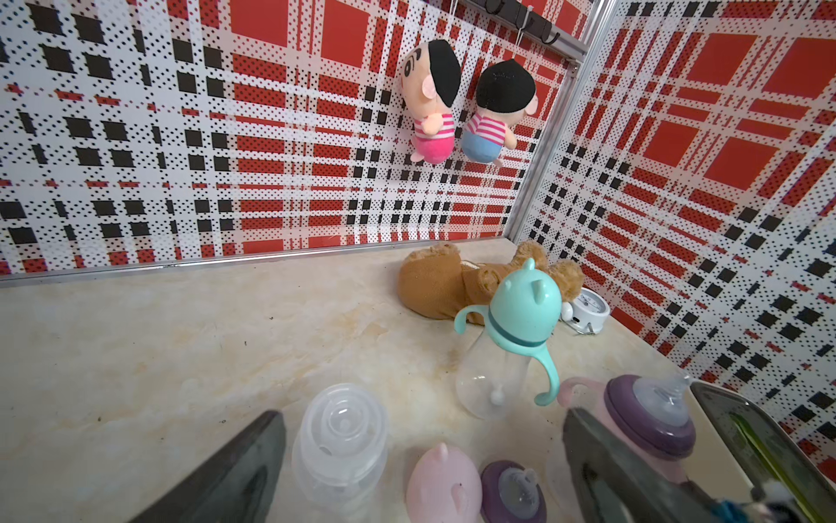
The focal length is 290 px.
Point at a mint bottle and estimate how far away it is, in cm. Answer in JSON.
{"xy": [520, 312], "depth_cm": 28.8}
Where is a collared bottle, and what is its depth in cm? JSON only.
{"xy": [646, 416], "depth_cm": 23.5}
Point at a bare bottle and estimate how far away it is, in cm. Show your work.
Location: (339, 443)
Opposite edges: (300, 427), (384, 468)
Size in the image = √((384 - 300)² + (468 - 427)²) = 93 px
Real size ≈ 5.6 cm
Depth = focal length × real size / size in the image = 290 × 5.6 / 93 = 17.5 cm
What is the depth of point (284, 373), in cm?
34.3
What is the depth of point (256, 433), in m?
0.082
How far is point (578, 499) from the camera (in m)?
0.086
